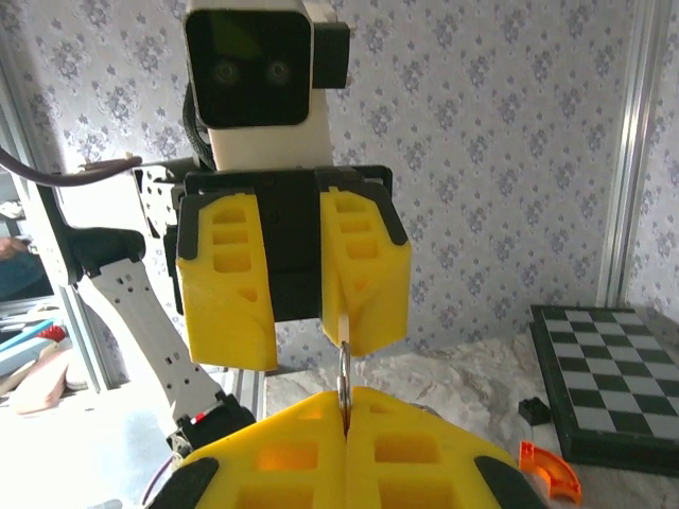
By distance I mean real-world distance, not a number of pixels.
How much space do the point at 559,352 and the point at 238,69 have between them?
692 millimetres

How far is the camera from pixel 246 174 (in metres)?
0.163

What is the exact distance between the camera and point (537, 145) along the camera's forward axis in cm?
75.2

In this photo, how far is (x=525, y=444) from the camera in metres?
0.530

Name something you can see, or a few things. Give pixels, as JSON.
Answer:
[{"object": "keyring", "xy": [345, 371]}]

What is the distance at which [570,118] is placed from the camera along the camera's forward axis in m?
0.745

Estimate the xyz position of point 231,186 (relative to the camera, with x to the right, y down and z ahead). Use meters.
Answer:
(-0.043, -0.027, 0.163)

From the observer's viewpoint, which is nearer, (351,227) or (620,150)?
(351,227)

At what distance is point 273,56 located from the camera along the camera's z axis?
0.144 m

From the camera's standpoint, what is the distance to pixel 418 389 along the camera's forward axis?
26.80 inches

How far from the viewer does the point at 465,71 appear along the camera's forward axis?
69.0 centimetres

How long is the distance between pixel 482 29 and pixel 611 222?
458mm

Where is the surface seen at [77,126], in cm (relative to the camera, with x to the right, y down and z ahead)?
(-40.9, -20.0, 63.8)

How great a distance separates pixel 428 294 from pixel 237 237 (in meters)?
0.716

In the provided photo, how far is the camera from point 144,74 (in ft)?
2.068

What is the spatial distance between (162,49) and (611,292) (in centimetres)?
95.1

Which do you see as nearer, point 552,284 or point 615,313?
point 615,313
